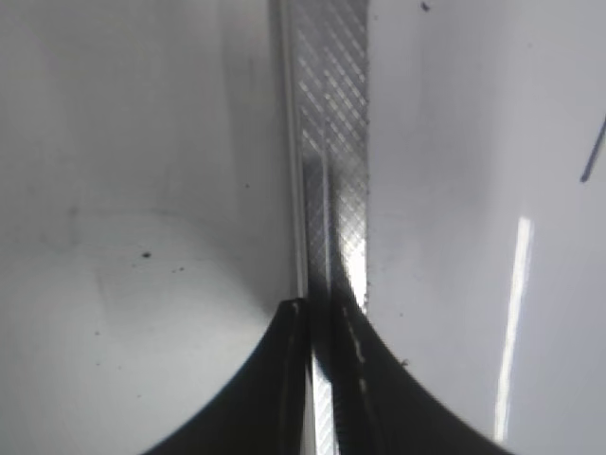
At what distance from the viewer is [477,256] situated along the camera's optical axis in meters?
0.13

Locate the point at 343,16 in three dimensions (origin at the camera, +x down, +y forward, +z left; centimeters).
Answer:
(-4.1, 9.8, -0.8)

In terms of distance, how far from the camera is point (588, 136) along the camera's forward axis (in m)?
0.12

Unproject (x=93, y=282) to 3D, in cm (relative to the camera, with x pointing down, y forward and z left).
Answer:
(1.8, 11.7, 5.2)

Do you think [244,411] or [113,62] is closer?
[244,411]

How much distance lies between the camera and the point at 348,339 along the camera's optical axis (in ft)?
0.31

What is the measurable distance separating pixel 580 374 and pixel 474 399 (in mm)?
36

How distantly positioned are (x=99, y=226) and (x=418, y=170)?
7.9cm

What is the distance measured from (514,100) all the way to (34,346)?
136 mm

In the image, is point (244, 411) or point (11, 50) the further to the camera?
point (11, 50)

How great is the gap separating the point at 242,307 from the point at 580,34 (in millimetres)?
108

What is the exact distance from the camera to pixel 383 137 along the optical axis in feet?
0.37

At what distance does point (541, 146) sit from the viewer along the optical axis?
0.12 meters

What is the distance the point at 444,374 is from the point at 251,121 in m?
0.10

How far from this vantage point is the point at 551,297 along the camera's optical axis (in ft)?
0.46

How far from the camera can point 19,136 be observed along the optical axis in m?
0.10

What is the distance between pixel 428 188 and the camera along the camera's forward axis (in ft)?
0.39

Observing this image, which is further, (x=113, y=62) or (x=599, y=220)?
(x=599, y=220)

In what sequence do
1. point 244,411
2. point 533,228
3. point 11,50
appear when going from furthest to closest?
point 533,228
point 11,50
point 244,411

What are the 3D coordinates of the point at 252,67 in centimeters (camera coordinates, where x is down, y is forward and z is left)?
(-3.2, 10.4, 1.1)

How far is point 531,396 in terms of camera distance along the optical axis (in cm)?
15.2

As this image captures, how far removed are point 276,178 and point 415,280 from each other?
0.159 ft

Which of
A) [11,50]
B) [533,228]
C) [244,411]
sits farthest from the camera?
[533,228]
